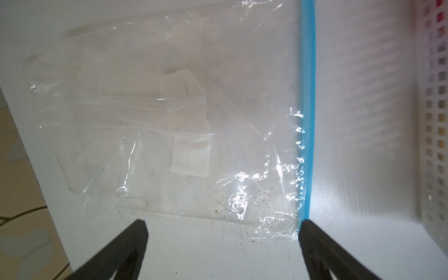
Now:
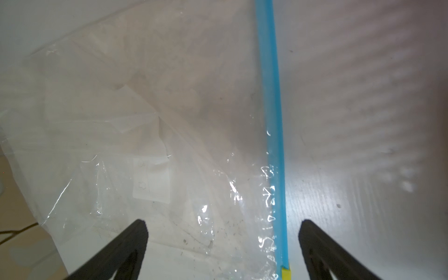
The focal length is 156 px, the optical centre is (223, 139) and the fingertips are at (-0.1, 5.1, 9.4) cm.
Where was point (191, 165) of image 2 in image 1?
[232, 142]
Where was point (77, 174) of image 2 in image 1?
[109, 150]
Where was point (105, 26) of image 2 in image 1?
[168, 19]
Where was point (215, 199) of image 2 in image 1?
[251, 171]
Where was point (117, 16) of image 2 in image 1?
[185, 12]
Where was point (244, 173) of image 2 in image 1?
[277, 149]
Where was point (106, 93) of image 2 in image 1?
[155, 76]
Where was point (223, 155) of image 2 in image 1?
[262, 134]
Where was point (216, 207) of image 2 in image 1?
[250, 178]
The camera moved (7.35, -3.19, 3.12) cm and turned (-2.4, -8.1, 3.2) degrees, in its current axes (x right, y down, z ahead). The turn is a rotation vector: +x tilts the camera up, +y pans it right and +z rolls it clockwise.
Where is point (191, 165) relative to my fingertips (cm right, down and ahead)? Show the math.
Same point in image 1: (232, 142)
Lens distortion: small
With the camera's turn undone = (232, 142) rotated by (2.4, 8.1, -3.2) degrees = (254, 134)
Shift in x = 254 - 191 = 63 px
Pixels from centre = 254 - 223 = 31 px
Depth = (focal length * move right - pixels from centre * move ahead) / shift = (156 * 7.35 - 31 * 3.12) / 63 = (1146.6 - 96.72) / 63 = 1049.88 / 63 = 16.7 cm
Right of the camera ≈ -3.4 cm
Down from the camera ≈ 2.6 cm
Offset = (right, down, depth) - fingertips = (-3.4, 2.6, 16.7) - (-0.1, 5.1, 9.4) = (-3.3, -2.5, 7.3) cm
Between the fingers? no
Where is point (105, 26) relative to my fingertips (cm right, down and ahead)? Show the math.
Same point in image 1: (168, 19)
Lens distortion: small
With the camera's turn undone = (168, 19) rotated by (2.4, 8.1, -3.2) degrees = (184, 16)
Shift in x = 184 - 105 = 79 px
Pixels from centre = 184 - 223 = -39 px
Depth = (focal length * move right - pixels from centre * move ahead) / shift = (156 * 7.35 - (-39) * 3.12) / 79 = (1146.6 - (-121.68)) / 79 = 1268.28 / 79 = 16.1 cm
Right of the camera ≈ -12.3 cm
Down from the camera ≈ -10.9 cm
Offset = (right, down, depth) - fingertips = (-12.3, -10.9, 16.1) - (-0.1, 5.1, 9.4) = (-12.2, -16.0, 6.7) cm
Between the fingers? no
